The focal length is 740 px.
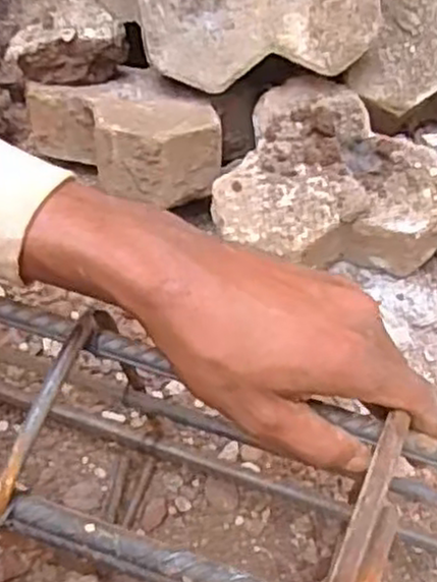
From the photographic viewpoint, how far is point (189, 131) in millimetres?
585

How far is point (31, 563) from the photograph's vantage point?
0.527 metres

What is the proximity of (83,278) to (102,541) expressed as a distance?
0.356 feet

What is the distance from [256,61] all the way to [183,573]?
44.1 cm

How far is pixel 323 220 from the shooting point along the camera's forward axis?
58.2 cm

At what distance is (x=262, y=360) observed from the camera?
29.9 centimetres

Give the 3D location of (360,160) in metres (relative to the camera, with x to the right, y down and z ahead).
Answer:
(0.117, -0.107, 0.600)

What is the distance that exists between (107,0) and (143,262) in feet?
1.493

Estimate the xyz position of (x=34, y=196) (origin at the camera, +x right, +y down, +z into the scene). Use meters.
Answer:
(-0.072, -0.037, 0.313)

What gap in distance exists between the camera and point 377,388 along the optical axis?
30.2 centimetres

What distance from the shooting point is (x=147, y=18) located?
59.6 centimetres

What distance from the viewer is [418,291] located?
616mm

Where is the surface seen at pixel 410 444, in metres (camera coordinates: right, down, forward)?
(0.086, 0.069, 0.319)

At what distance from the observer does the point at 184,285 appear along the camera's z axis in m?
0.307

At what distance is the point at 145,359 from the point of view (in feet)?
1.147

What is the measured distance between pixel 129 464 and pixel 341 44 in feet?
1.243
